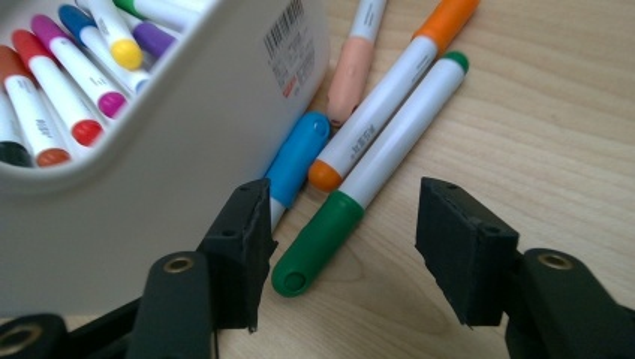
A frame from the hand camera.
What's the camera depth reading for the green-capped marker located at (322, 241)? 13.1 cm.
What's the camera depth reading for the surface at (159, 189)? 9.6 cm.
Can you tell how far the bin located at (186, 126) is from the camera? 9.5 cm.
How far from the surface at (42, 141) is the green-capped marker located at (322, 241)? 16.6 cm.
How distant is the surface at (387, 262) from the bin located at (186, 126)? 9.3 cm.
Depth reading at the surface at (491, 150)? 14.4 cm.
